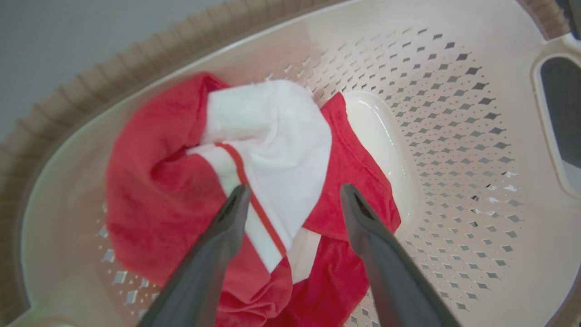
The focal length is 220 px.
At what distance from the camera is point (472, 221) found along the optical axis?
0.624ft

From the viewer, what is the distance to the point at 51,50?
0.177 metres

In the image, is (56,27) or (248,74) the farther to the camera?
(56,27)

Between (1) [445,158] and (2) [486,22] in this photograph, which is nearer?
(2) [486,22]

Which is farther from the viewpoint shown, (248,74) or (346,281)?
(346,281)

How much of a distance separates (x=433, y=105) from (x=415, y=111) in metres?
0.017

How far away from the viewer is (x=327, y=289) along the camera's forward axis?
210mm

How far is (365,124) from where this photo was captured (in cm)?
22.5

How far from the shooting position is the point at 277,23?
97 mm

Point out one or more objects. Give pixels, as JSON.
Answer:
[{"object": "striped garment", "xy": [272, 136]}]

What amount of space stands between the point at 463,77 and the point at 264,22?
146 millimetres

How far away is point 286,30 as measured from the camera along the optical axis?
10.2cm

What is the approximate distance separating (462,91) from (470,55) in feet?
0.087

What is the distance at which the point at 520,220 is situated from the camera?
160mm

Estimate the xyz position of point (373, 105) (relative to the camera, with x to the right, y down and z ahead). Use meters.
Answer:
(0.083, -0.069, 0.221)

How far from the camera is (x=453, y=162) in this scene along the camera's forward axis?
0.630 ft

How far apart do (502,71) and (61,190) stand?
0.251m

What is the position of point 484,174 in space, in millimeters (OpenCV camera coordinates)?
(157, 0, 174)
